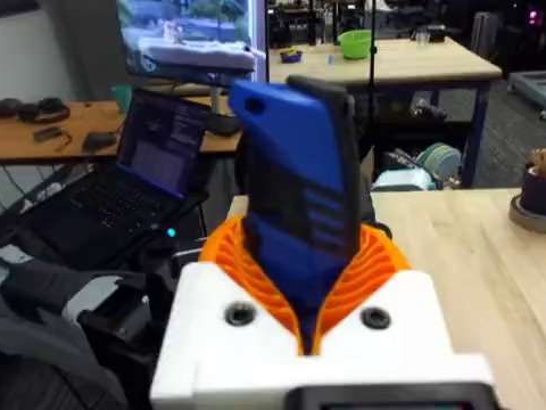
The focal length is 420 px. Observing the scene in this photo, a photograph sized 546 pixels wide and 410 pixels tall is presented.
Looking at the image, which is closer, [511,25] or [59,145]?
[59,145]

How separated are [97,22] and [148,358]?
2.975 metres

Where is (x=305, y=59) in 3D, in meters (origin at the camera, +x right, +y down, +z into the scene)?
(0.190, -0.846, 2.405)

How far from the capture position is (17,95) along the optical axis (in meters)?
2.651

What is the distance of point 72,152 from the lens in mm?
1491

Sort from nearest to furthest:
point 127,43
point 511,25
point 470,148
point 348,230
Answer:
point 348,230 → point 127,43 → point 470,148 → point 511,25

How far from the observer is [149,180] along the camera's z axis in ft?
3.206

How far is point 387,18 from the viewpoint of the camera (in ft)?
18.513

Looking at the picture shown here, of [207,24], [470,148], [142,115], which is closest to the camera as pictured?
[142,115]

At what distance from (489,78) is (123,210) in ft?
6.035

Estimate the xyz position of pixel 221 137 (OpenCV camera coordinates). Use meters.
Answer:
(-0.184, -0.243, 1.499)

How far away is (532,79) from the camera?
352.6 cm

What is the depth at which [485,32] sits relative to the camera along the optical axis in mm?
4262

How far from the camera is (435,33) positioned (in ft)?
8.665

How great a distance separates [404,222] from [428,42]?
7.580 ft

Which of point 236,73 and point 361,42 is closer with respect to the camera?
point 236,73

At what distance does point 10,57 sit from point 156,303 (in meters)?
2.906

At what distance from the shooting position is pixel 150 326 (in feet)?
1.163

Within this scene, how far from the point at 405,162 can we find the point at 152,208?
642 mm

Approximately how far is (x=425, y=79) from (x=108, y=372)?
199.2cm

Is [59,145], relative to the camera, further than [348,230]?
Yes

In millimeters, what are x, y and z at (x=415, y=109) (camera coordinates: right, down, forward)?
(835, -557, 2386)

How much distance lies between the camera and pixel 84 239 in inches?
34.35
